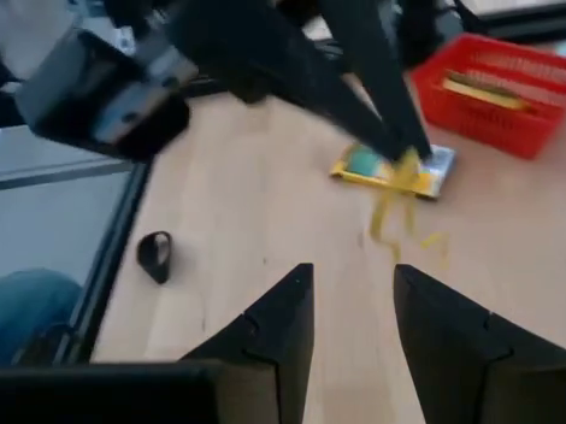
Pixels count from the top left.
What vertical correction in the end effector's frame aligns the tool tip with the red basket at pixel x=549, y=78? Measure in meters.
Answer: 0.047 m up.
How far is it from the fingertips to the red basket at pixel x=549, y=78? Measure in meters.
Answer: ~0.417 m.
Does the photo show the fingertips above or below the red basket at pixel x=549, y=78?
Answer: Below.
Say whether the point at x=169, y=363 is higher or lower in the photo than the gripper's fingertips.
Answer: Lower.
